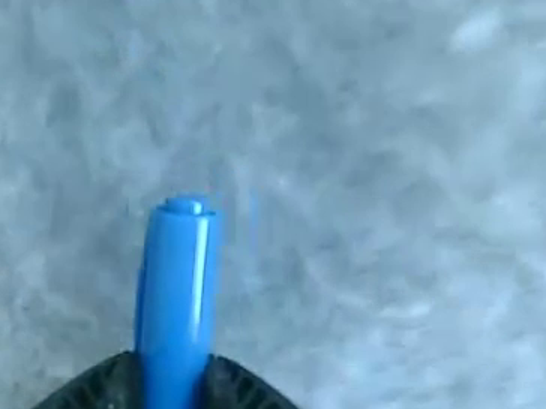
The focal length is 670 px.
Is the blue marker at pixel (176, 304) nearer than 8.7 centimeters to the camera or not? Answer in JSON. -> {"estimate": false}
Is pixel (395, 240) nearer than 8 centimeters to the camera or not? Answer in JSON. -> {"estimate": false}
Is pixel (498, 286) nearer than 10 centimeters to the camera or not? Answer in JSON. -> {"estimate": false}
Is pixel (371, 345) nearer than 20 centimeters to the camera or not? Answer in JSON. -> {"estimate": true}
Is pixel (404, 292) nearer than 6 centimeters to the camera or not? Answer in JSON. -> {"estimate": false}
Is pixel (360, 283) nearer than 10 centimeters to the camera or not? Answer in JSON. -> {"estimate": false}
